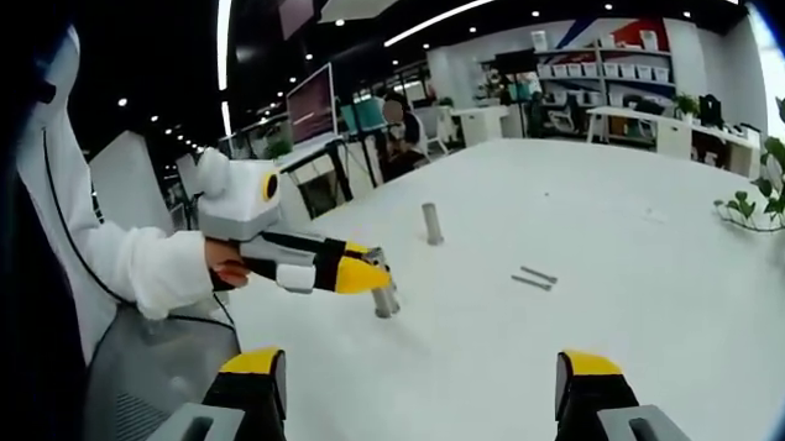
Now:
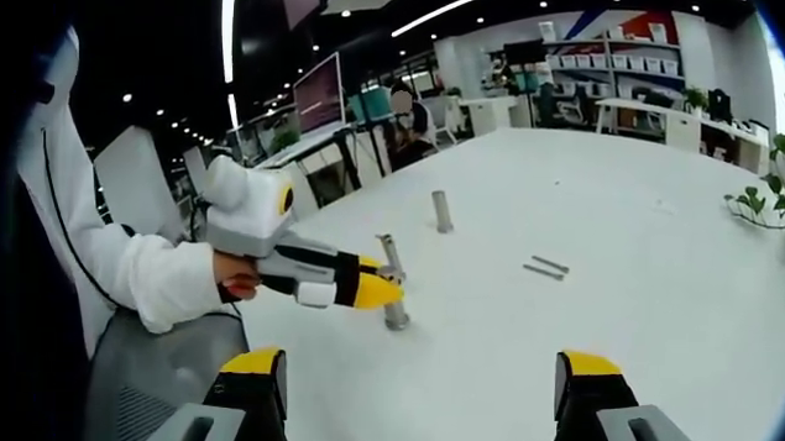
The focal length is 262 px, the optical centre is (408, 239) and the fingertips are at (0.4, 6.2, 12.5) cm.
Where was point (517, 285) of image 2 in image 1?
[507, 295]
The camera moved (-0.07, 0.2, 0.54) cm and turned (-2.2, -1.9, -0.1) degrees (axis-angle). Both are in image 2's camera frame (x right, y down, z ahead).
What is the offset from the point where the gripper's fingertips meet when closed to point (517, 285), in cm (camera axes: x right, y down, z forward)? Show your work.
Match in image 1: (507, 295)
Lens distortion: small
Corrected for the turn = (507, 295) rotated by (2.2, 1.9, 0.1) degrees = (516, 285)
Shift in x = 516 - 517 = -1 px, too small to triangulate
Estimated depth: about 26.9 cm
Right of the camera: about 12.0 cm
Down from the camera: about 5.0 cm
Offset = (right, down, depth) - fingertips = (12.0, 5.0, 26.9) - (0.4, 6.2, 12.5) = (11.6, -1.2, 14.4) cm
Would the fingertips close on that exact spot? no
